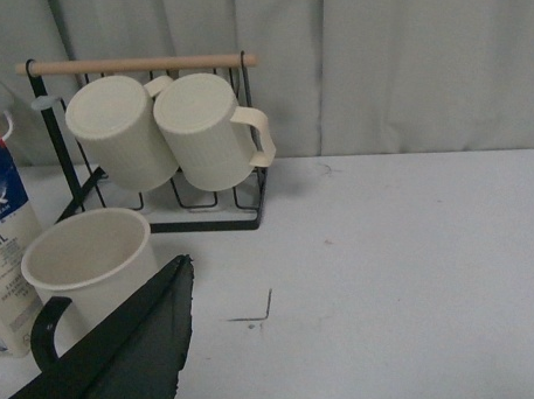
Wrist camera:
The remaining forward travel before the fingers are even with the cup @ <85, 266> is 229 mm.
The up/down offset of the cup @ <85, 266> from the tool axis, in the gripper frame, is 223 mm down.
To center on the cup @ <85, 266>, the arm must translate left.
